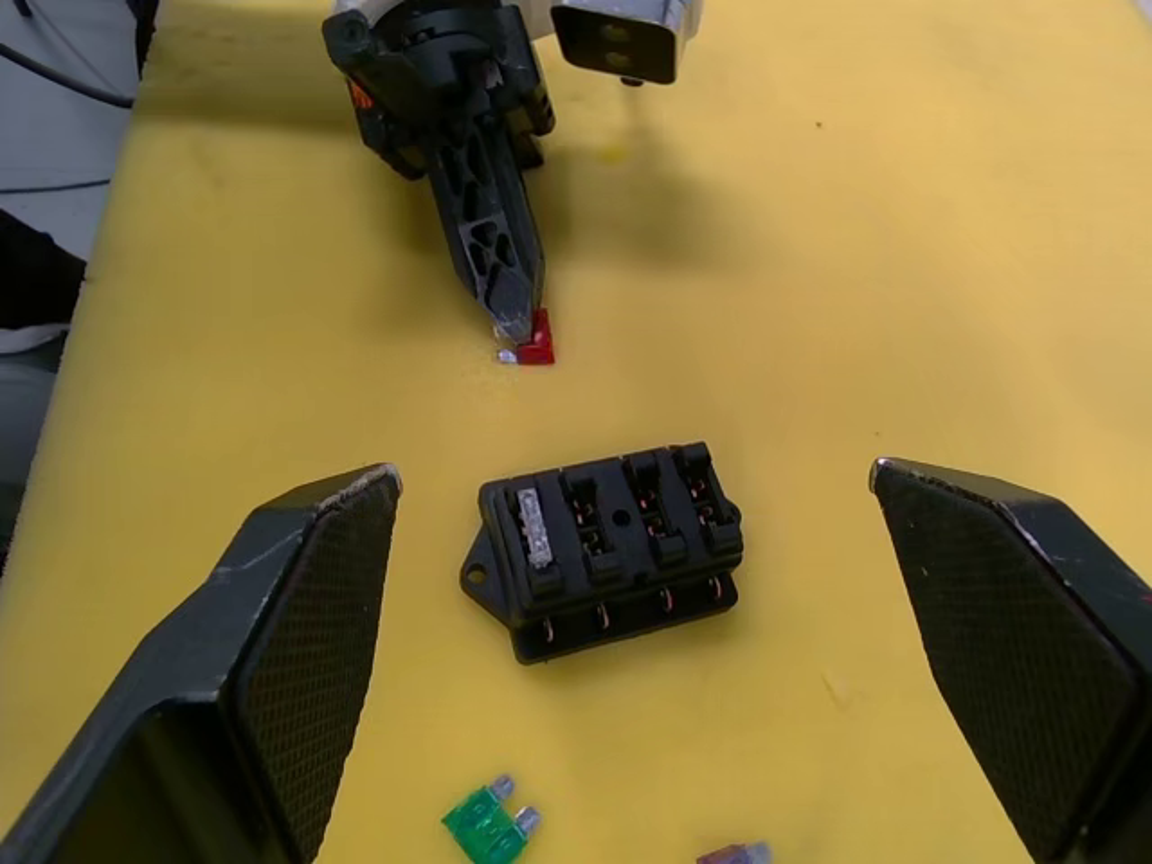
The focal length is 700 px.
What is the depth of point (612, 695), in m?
0.19
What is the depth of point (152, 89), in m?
0.26
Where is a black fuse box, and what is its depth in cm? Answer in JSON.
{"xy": [621, 548], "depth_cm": 17.9}
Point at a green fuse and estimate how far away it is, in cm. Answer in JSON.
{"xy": [494, 837], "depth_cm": 16.1}
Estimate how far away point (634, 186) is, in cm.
27.4
